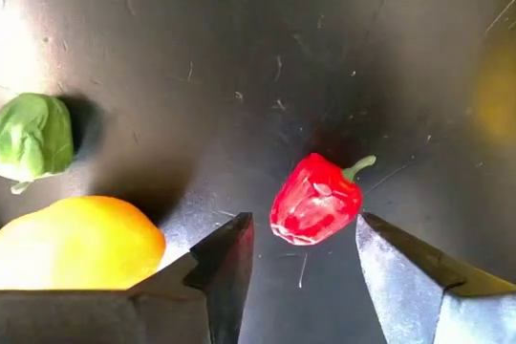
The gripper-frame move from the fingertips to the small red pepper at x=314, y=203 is 1 mm to the right, 12 mm up and 4 mm back.
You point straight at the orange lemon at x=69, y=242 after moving 88 mm to the left and 6 mm down.
